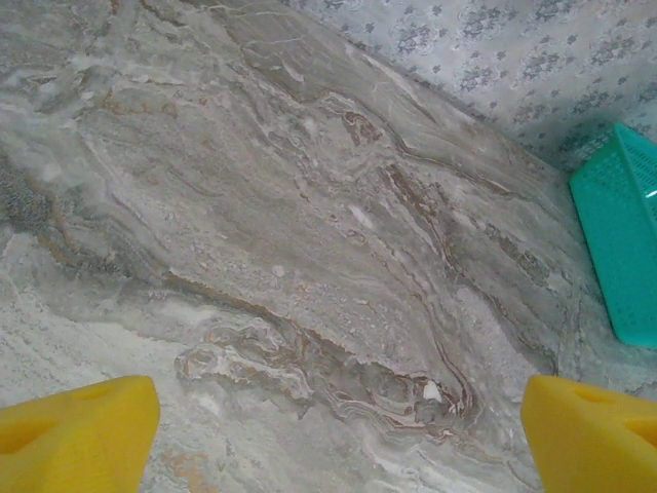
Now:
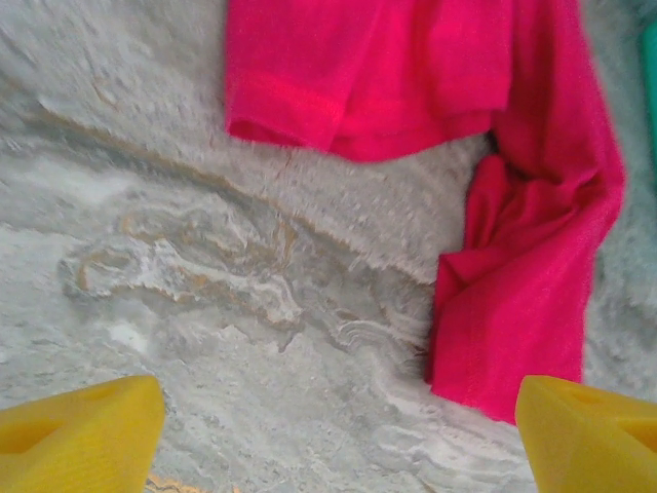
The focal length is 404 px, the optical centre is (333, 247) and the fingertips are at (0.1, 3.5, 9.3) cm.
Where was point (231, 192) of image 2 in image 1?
[269, 316]
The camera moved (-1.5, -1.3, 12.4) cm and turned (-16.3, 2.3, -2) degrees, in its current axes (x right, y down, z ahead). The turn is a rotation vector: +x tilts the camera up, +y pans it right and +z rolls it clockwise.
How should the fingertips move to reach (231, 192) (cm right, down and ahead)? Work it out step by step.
In image 1: (269, 316)
Lens distortion: small
Without the rotation = (269, 316) rotated by (16.3, -2.3, 2) degrees = (252, 198)
Shift in x = 252 - 231 = 21 px
Pixels from centre = 252 - 333 = -81 px
Depth = (focal length · move right - pixels from centre · move ahead) / shift = (404 · (-1.5) - (-81) · 12.4) / 21 = (-606 - (-1004.4)) / 21 = 398.4 / 21 = 19.0 cm
Right of the camera = (x - centre x) · depth / focal length = (231 - 333) · 19.0 / 404 = -4.8 cm
Down from the camera = (y - centre y) · depth / focal length = (192 - 247) · 19.0 / 404 = -2.6 cm
Offset = (right, down, depth) - fingertips = (-4.8, -2.6, 19.0) - (0.1, 3.5, 9.3) = (-4.9, -6.1, 9.7) cm
Is that point where the fingertips would close? no
